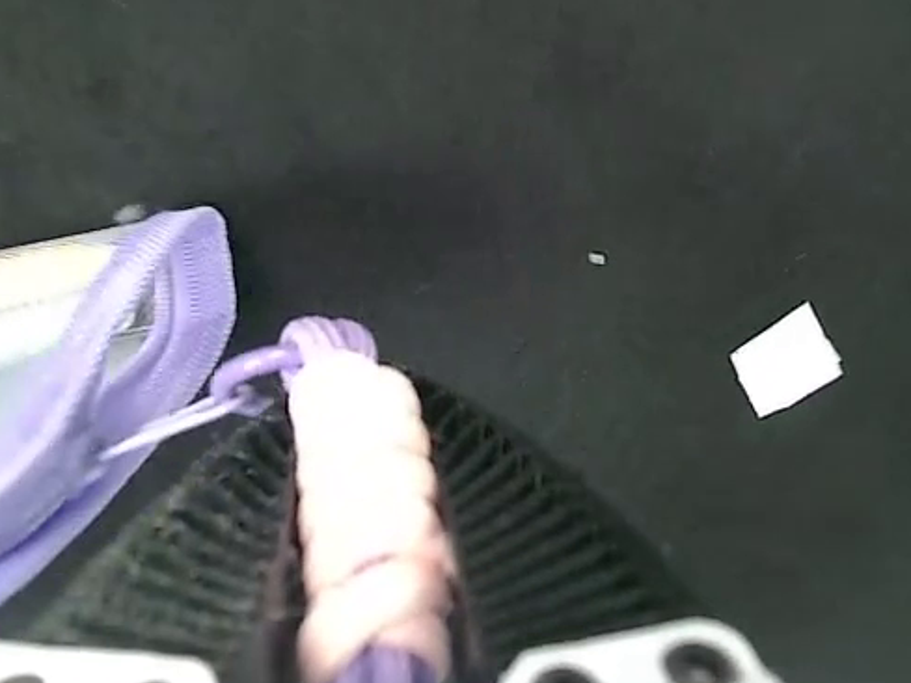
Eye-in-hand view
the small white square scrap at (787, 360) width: 3 cm
